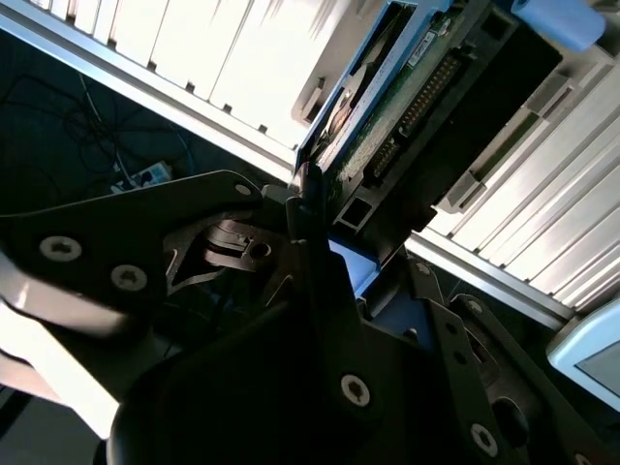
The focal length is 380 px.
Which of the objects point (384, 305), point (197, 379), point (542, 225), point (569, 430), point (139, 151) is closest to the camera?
point (197, 379)

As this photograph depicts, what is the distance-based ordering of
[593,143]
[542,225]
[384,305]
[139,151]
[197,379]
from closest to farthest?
[197,379] → [384,305] → [593,143] → [542,225] → [139,151]

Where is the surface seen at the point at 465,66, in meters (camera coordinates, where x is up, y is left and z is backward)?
(0.045, -0.043, -0.103)

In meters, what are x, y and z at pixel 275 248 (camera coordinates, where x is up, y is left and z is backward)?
(-0.005, 0.010, -0.115)

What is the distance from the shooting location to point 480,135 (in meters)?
0.111

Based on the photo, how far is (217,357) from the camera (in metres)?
0.067

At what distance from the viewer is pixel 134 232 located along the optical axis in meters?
0.080

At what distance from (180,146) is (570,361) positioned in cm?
119.8

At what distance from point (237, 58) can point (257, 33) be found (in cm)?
2.9

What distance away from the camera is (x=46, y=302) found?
6.4 cm

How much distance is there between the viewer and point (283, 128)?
386 millimetres

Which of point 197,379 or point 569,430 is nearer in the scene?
point 197,379

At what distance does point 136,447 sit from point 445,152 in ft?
0.342

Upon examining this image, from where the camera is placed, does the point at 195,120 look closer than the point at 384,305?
No

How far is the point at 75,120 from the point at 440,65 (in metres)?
1.445

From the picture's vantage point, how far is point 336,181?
142 mm

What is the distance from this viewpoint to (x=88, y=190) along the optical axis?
137.9cm

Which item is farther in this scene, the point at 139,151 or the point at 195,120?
the point at 139,151

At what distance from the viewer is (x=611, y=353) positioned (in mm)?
466

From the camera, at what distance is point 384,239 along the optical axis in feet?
0.432

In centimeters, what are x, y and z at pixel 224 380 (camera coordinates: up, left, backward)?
(-2.5, 1.4, -6.5)

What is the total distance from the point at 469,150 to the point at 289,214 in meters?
0.057

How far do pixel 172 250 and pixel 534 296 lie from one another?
0.501 meters
